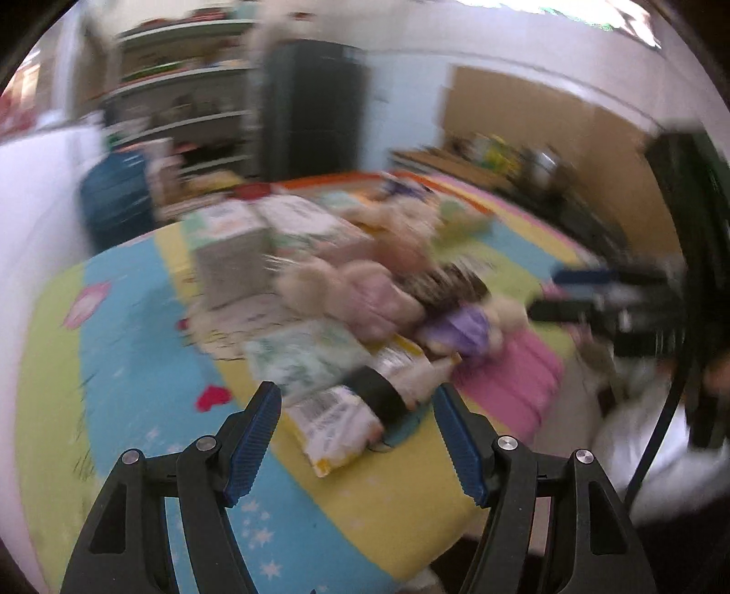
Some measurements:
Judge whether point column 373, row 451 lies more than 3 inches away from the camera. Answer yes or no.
yes
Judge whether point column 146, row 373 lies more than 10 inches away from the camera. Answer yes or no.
no
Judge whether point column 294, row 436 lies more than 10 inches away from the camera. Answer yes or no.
no
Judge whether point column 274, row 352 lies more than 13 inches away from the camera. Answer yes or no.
no
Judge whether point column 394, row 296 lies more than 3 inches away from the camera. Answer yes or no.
yes
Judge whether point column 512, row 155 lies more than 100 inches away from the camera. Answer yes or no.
no
